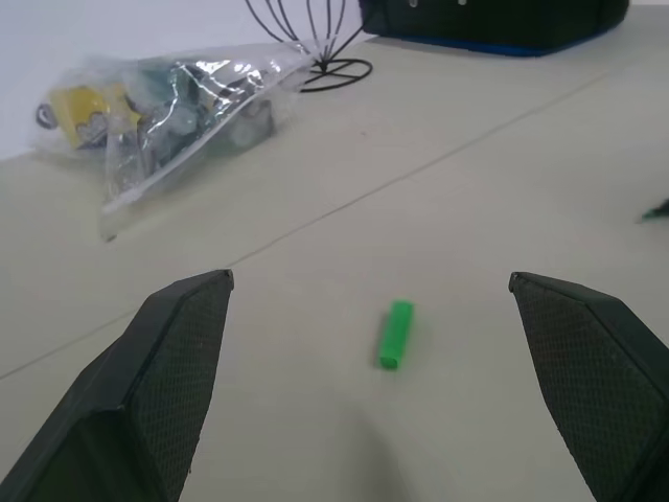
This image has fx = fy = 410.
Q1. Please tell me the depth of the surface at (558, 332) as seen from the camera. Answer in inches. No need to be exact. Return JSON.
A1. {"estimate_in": 3}

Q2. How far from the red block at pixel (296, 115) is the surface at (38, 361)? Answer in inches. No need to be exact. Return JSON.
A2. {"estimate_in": null}

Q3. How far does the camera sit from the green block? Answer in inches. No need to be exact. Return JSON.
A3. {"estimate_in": 7}

